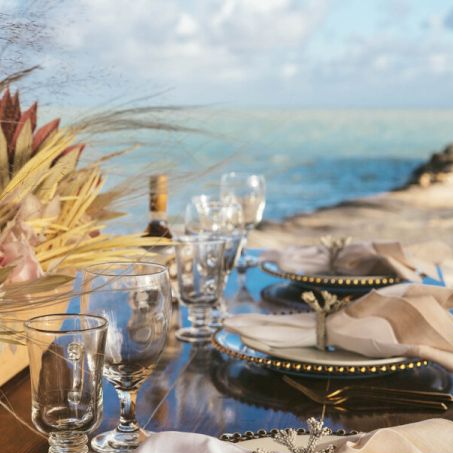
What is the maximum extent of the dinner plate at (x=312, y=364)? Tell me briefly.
Around 28 cm, longest side.
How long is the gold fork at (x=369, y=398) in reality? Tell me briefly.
21 cm end to end.
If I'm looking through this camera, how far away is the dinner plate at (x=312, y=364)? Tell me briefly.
Looks like 174 cm.
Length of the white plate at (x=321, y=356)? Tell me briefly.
Maybe 22 cm.
